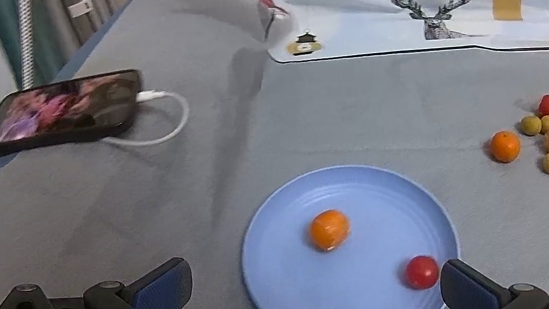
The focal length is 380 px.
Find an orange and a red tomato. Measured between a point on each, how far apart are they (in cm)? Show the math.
Orange: at (330, 226), depth ~ 34.9 cm
Red tomato: at (422, 270), depth ~ 31.9 cm
Gap in the image plane ~ 8.8 cm
Depth gap = 34.9 - 31.9 = 3.0 cm
Total distance = sqrt(gap in the image plane**2 + depth gap**2) = sqrt(8.8**2 + 3.0**2) = 9.3 cm
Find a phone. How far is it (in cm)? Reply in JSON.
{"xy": [93, 107], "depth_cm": 27.6}
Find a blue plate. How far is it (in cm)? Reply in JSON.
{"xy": [342, 301], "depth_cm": 32.7}
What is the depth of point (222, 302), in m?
0.31
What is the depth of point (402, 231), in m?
0.37
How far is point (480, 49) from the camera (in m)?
0.57
